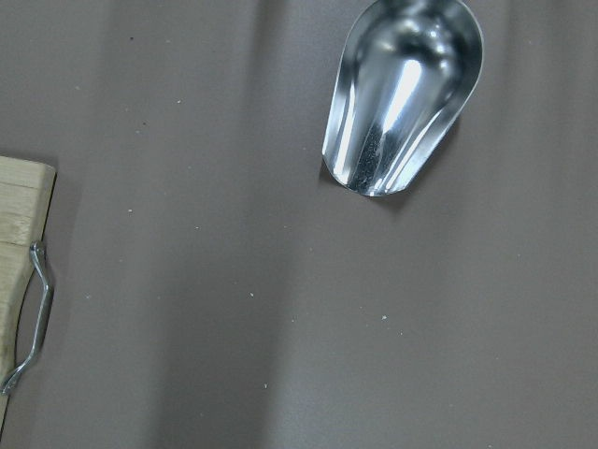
Estimate the camera's range to the point at column 351, row 412. [mm]
323 mm.
Tell me the distance from the viewpoint to the shiny metal scoop at pixel column 403, row 93. [mm]
316 mm.
Estimate, in the real 3D scene, the distance from the point at column 124, row 77 to the point at column 351, row 412. [mm]
320 mm.
Given 800 mm, is the point at column 53, row 110 nearer the camera than that? (yes/no)
Yes.
What distance is the point at column 499, row 400 from the camera at? [mm]
319 mm.
camera to the point at column 346, row 357 distance pls
[mm]
327 mm.
